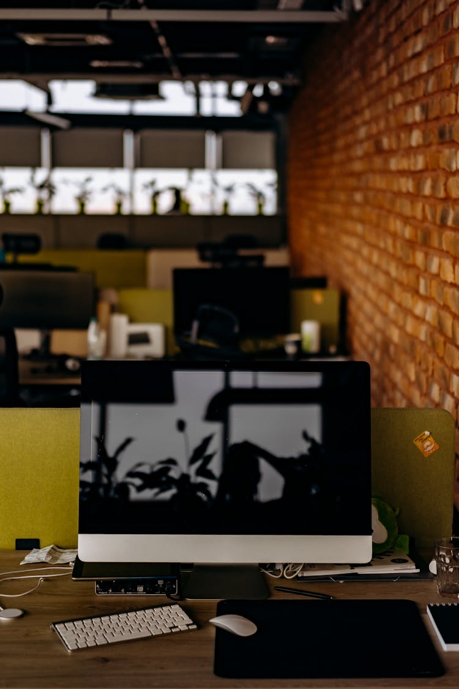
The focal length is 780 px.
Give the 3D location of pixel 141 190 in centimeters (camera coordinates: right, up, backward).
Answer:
(-133, 231, -1177)

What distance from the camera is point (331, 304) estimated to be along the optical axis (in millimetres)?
4789

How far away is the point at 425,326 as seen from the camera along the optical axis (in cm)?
271

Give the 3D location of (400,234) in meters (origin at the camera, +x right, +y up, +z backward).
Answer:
(0.68, 0.44, -3.13)

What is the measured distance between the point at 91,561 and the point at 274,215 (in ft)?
30.6

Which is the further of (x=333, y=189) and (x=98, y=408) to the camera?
(x=333, y=189)

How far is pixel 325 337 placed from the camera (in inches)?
190

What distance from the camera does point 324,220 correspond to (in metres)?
5.83

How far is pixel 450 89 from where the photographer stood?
7.79 ft

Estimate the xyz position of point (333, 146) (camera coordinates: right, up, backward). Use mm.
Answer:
(682, 1299, -5148)

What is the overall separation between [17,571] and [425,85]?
2034 millimetres

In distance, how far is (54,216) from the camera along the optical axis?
10727 mm

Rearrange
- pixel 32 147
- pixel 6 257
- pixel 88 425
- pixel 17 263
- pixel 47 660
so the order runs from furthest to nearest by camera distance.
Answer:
1. pixel 32 147
2. pixel 6 257
3. pixel 17 263
4. pixel 88 425
5. pixel 47 660

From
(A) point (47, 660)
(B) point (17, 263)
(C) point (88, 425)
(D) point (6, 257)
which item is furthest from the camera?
(D) point (6, 257)

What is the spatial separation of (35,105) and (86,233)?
7.02 ft

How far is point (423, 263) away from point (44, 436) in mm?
1496

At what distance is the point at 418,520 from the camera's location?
1.90 meters

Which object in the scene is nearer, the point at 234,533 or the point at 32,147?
the point at 234,533

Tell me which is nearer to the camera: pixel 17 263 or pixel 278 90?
pixel 17 263

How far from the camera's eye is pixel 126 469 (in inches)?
64.7

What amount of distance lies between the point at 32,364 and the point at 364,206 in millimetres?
2044

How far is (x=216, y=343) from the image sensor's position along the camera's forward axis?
13.3ft

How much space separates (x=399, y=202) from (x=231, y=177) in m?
8.84
